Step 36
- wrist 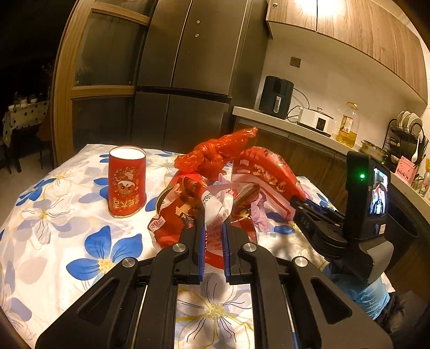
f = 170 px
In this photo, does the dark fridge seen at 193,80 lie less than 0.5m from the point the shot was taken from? no
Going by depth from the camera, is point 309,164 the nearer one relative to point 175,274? no
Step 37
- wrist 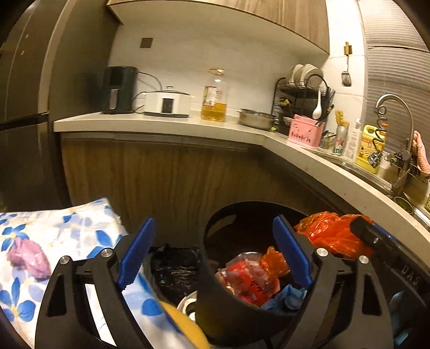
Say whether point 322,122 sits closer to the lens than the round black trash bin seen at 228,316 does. no
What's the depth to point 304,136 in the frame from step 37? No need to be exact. 0.65m
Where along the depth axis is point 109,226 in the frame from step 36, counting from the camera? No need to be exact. 0.18m
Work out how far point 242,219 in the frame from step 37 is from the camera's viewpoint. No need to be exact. 0.31m
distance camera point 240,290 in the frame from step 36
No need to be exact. 0.15m
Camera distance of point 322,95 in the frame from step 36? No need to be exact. 1.05m
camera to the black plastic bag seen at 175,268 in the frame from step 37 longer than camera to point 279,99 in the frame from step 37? no
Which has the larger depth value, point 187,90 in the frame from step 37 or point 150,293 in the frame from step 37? point 187,90 in the frame from step 37
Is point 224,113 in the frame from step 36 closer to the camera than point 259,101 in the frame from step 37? yes
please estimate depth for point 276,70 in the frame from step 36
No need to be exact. 1.14m
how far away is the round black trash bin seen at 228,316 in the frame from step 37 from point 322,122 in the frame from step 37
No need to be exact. 0.77m
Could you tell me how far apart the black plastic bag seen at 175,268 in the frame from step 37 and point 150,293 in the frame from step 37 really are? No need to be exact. 0.58m
